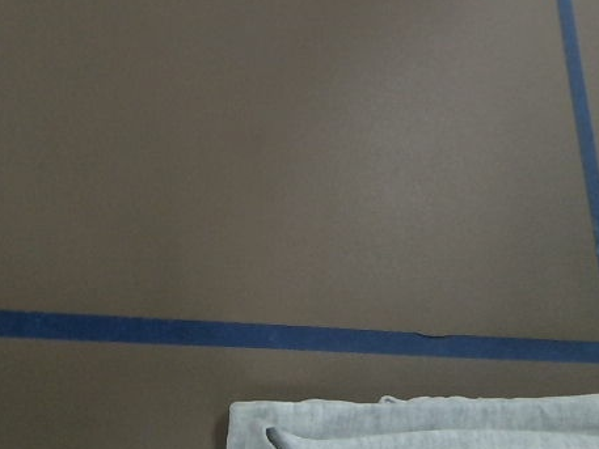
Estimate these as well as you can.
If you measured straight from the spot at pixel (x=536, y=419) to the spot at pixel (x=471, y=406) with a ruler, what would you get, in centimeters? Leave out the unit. 2.8
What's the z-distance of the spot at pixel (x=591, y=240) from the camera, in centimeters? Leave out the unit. 29.4
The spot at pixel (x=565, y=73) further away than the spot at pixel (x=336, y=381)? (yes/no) Yes.
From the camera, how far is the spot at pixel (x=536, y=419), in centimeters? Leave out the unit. 24.9
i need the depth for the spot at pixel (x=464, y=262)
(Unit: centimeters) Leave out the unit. 27.5
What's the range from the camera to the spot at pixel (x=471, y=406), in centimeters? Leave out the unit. 25.0
